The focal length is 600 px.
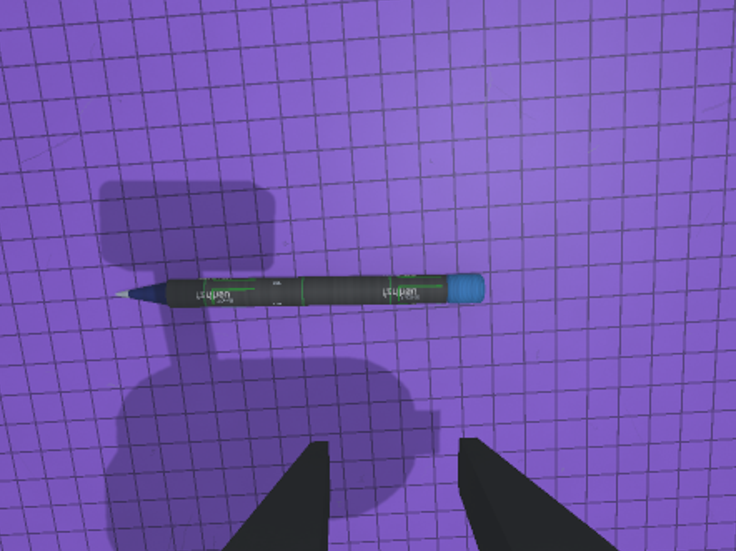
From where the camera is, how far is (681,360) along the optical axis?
0.218 meters

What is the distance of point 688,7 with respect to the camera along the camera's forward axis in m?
0.200

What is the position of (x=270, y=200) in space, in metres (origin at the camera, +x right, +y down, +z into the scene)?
(-0.034, -0.026, 0.209)

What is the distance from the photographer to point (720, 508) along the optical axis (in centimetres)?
22.7

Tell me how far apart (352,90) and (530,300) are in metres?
0.094

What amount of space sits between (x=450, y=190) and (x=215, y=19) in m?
0.095

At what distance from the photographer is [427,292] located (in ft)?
0.668

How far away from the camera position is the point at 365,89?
203 millimetres

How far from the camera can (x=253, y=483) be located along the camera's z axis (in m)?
0.225

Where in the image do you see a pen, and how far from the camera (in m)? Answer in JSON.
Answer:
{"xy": [313, 290], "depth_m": 0.203}

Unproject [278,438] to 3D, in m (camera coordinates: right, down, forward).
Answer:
(-0.033, 0.061, 0.222)

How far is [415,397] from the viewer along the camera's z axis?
0.220m

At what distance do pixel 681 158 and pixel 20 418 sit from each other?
25.2cm

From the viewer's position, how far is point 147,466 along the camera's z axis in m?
0.223
